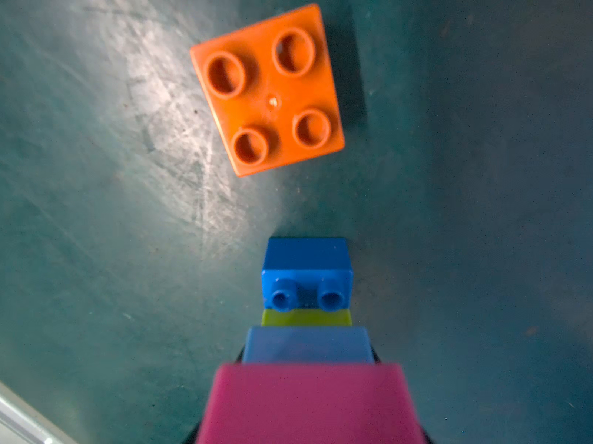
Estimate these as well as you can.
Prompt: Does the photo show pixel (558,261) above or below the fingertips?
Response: above

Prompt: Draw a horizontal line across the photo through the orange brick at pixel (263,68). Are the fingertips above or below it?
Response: below

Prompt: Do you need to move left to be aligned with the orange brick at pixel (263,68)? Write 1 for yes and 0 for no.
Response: 1

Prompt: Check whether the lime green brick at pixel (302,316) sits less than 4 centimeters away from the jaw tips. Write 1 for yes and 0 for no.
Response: 1

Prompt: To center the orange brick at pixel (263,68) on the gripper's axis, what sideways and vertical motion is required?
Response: 14 millimeters left; 91 millimeters up

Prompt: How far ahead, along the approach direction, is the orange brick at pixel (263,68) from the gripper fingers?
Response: 10 millimeters

